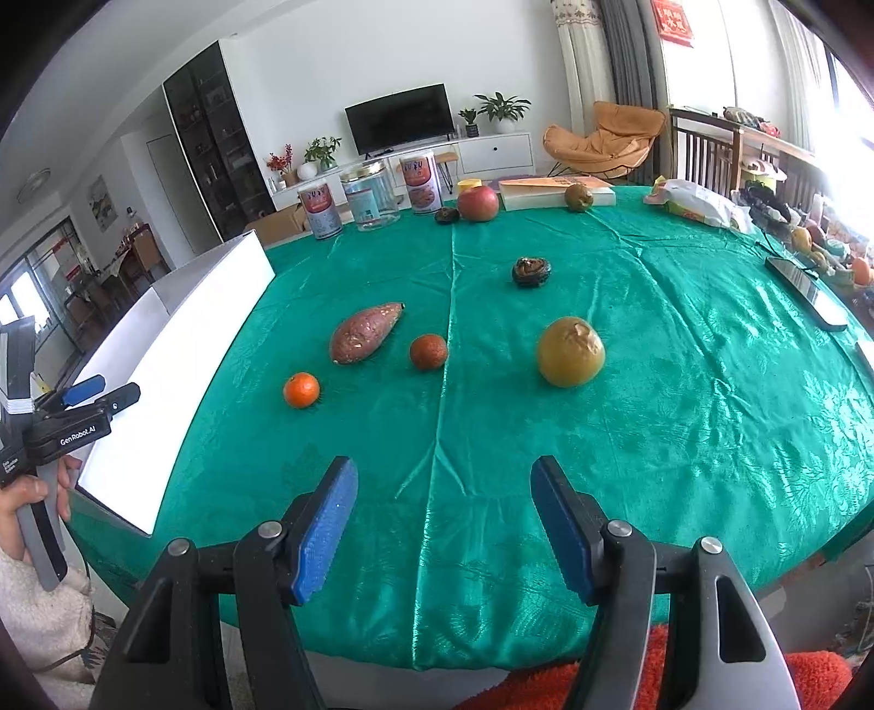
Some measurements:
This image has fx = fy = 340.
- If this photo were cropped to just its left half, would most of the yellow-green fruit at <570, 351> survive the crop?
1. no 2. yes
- 1.
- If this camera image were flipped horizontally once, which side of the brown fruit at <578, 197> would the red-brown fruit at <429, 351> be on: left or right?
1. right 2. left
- 1.
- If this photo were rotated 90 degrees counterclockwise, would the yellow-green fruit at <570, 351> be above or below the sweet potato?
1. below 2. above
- 2.
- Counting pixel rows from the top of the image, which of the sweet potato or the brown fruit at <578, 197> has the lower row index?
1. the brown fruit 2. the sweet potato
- 1.
